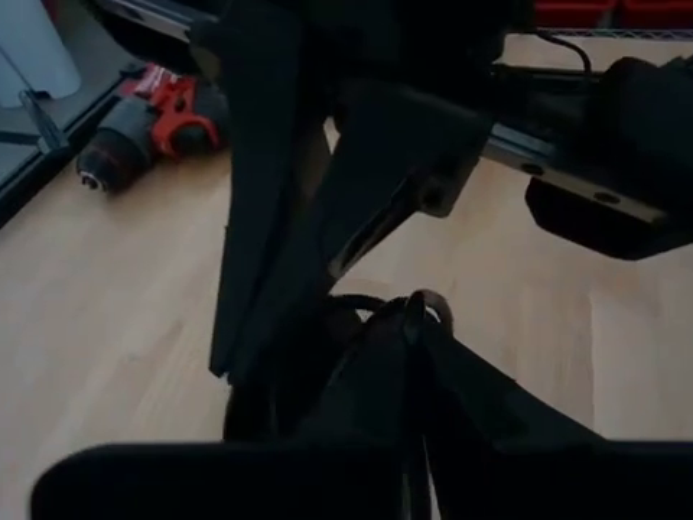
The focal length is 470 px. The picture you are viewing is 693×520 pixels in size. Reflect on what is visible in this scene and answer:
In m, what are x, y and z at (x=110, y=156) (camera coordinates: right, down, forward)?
(-0.199, -0.087, 0.404)

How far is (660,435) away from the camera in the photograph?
23.7cm

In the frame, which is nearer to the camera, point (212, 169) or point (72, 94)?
point (212, 169)

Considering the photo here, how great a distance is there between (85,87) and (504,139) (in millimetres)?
2513

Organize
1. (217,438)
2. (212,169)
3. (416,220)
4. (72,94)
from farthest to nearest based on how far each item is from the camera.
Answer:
(72,94), (212,169), (416,220), (217,438)

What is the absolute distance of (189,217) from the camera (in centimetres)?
39.6

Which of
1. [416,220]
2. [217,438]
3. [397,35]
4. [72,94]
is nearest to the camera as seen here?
[397,35]

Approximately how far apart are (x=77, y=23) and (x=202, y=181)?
290.6 centimetres

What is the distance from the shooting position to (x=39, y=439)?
0.28 m

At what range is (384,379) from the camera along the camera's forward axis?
76mm

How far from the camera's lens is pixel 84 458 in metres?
0.04

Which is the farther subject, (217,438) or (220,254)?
(220,254)

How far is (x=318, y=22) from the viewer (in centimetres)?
11.3

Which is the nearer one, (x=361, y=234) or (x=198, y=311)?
(x=361, y=234)

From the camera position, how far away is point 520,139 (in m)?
0.12

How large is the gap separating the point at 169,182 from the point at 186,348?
18.2 centimetres

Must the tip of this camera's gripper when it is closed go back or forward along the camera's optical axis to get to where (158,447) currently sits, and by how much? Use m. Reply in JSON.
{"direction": "back", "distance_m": 0.072}

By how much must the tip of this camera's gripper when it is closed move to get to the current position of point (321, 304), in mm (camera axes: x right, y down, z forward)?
(-22, -9, 11)

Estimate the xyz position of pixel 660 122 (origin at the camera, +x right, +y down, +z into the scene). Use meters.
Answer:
(0.072, -0.032, 0.103)

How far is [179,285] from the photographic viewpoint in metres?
0.35

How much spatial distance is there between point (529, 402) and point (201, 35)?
11.5 centimetres

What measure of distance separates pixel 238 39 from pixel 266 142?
0.087 feet

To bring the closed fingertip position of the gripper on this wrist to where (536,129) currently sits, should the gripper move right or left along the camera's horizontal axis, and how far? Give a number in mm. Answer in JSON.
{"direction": "right", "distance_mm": 33}

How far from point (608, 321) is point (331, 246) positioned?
244mm

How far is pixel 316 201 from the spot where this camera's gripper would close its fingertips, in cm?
4.1

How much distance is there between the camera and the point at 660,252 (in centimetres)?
13.5

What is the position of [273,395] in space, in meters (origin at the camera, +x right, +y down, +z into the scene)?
(-0.018, 0.034, 0.119)
